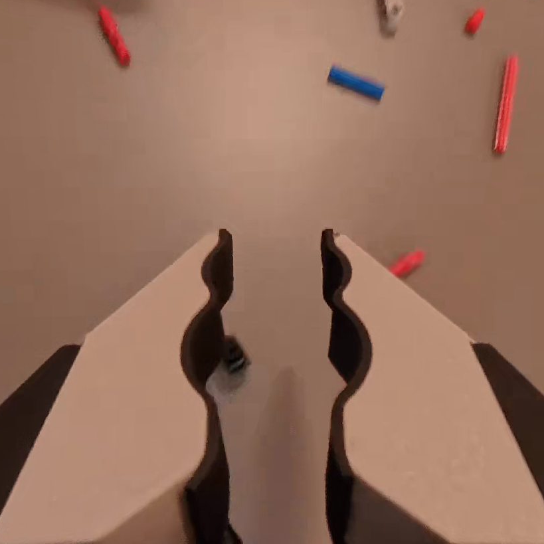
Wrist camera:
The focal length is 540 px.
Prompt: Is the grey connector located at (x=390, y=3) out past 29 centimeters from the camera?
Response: no

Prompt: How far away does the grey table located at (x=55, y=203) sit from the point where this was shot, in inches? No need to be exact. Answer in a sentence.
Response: Looking through the camera, the grey table located at (x=55, y=203) is about 8 inches away.

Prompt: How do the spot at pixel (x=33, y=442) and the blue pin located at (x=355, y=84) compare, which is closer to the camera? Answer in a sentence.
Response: Of the blue pin located at (x=355, y=84) and the spot at pixel (x=33, y=442), the one nearer the lens is the spot at pixel (x=33, y=442).

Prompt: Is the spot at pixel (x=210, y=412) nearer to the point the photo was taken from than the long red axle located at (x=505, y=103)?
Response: yes

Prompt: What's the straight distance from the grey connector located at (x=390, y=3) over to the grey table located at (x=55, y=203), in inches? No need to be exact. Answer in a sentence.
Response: Taking depth into account, the grey connector located at (x=390, y=3) and the grey table located at (x=55, y=203) are 6 inches apart.

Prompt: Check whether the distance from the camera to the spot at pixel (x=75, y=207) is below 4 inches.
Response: no

